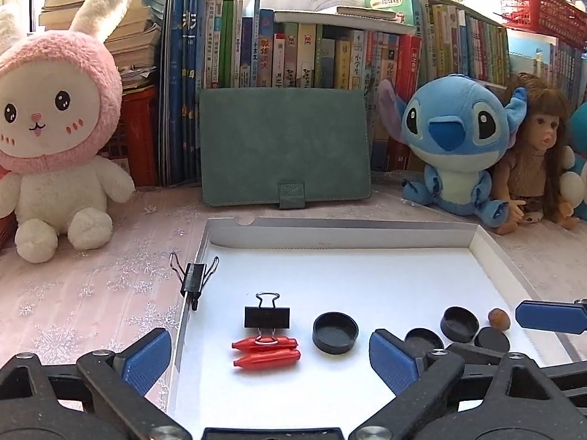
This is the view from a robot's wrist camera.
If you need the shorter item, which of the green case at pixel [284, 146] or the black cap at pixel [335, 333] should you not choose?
the green case

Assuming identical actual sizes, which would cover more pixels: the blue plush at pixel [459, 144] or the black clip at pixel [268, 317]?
the black clip

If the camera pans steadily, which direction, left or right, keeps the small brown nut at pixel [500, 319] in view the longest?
right

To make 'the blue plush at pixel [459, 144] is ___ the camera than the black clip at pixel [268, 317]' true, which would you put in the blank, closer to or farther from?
farther from

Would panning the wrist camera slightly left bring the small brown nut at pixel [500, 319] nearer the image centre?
no

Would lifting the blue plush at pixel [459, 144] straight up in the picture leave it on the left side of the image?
no

